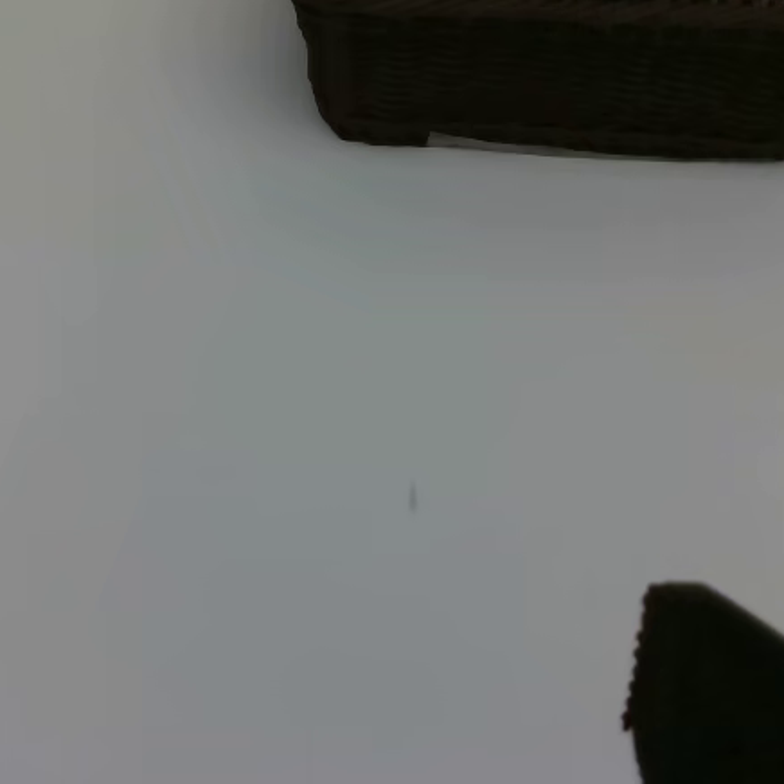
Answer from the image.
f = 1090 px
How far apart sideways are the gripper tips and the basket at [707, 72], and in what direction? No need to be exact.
right by 188mm
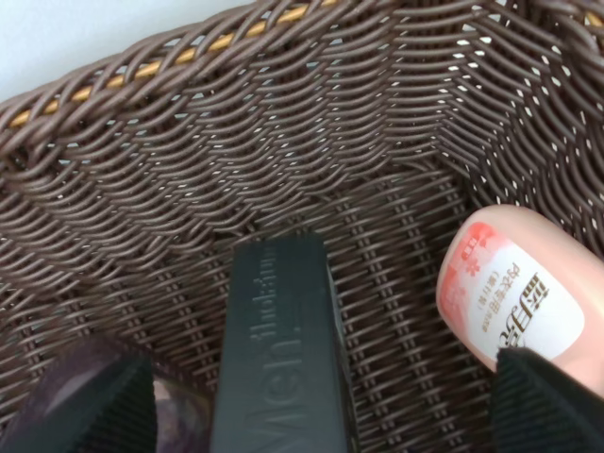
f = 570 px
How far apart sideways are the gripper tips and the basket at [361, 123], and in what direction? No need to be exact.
right by 19mm
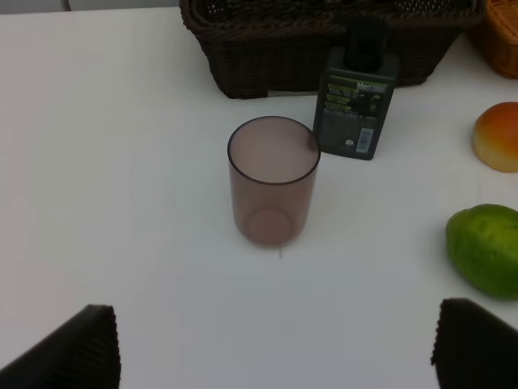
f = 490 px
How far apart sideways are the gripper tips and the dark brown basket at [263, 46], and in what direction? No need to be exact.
left by 1mm
